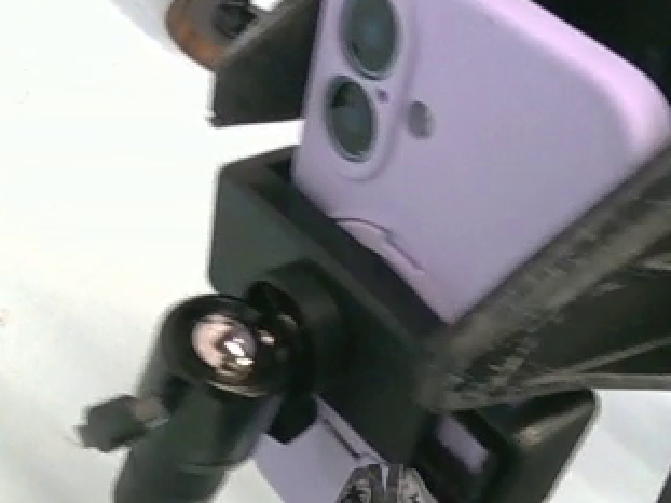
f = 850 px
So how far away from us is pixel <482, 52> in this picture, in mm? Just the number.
140

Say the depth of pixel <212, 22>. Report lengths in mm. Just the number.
577

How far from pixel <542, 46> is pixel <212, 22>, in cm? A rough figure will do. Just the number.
47

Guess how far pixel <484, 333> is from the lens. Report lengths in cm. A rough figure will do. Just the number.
12

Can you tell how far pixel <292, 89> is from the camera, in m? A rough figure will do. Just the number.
0.18

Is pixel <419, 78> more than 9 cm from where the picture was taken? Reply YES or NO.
YES

